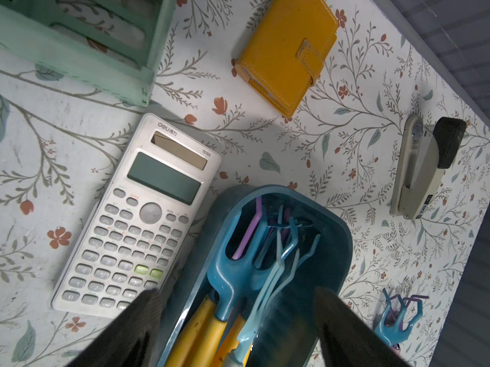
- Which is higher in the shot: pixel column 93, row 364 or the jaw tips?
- The jaw tips are higher in the shot.
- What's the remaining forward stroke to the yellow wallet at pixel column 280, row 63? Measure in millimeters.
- 163 millimeters along the approach axis.
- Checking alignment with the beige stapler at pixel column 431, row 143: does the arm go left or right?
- Right, judging by the image.
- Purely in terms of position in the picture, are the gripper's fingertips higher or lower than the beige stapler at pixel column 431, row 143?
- In the picture, the gripper's fingertips appear lower than the beige stapler at pixel column 431, row 143.
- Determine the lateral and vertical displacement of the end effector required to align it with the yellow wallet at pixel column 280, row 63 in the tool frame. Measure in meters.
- It's 0.045 meters right and 0.095 meters up.
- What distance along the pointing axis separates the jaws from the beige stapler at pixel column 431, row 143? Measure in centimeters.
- The beige stapler at pixel column 431, row 143 is 22.4 centimeters ahead.
